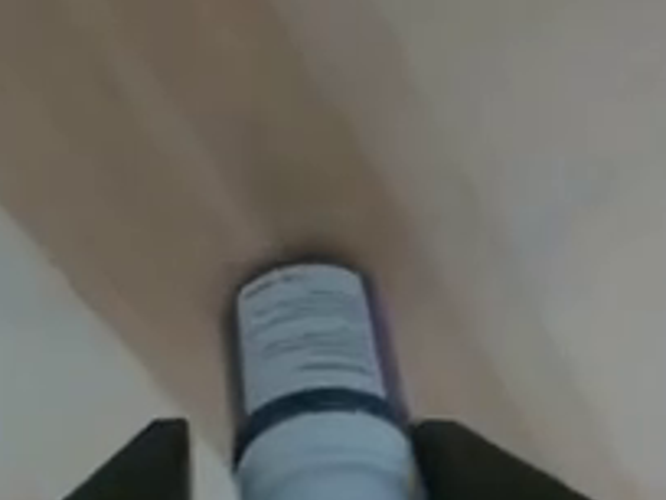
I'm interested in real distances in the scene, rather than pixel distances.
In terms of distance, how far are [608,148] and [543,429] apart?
42 mm

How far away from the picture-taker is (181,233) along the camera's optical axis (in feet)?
0.378

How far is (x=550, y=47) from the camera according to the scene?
0.352ft

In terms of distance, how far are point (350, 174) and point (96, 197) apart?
2.7 cm

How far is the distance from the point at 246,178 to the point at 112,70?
18mm

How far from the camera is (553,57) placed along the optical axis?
108mm

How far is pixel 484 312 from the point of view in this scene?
12.7cm

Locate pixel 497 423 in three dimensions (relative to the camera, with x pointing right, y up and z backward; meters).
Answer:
(0.020, -0.022, -0.138)

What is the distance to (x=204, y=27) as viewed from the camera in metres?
0.101

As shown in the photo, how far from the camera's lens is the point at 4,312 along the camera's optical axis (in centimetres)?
11.9

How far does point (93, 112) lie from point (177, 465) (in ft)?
0.120

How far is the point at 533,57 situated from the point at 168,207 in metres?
0.040

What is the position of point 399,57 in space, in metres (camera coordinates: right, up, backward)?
(0.006, 0.019, -0.106)

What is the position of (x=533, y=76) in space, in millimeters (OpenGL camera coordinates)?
(19, 17, -109)

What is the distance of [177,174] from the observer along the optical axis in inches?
4.36

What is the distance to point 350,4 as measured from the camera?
102mm

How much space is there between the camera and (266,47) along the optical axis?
0.340ft
